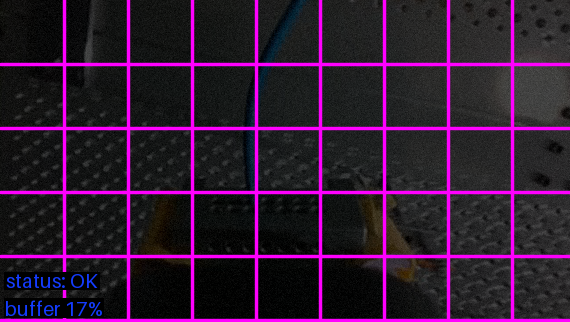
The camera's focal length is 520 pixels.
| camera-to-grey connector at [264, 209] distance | 0.123 m. |
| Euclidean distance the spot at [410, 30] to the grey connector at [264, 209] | 0.359 m. |
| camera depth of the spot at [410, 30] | 0.444 m. |
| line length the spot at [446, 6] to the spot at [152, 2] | 0.245 m. |
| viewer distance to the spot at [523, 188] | 0.474 m. |
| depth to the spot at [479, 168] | 0.472 m. |
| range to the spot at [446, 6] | 0.438 m. |
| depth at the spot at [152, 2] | 0.452 m. |
